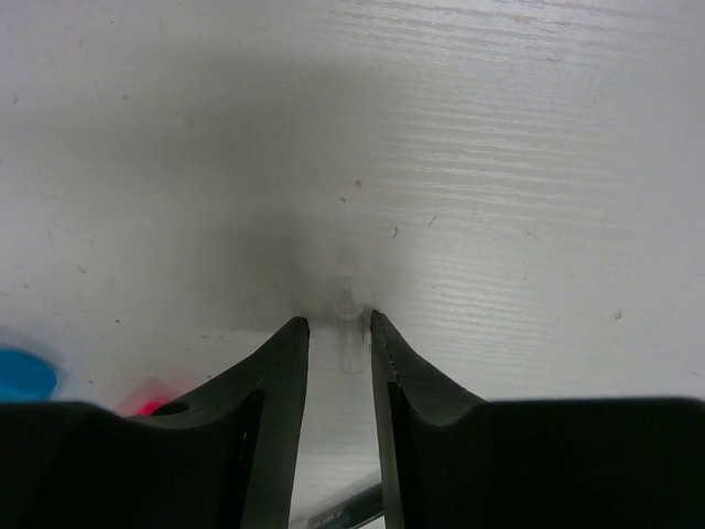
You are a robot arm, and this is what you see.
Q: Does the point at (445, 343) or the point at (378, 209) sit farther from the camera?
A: The point at (445, 343)
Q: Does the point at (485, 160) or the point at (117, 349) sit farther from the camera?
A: The point at (117, 349)
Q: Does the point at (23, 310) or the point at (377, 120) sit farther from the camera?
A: The point at (23, 310)
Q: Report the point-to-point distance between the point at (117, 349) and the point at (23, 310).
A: 3.3 centimeters
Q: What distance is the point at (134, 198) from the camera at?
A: 13.2 centimeters
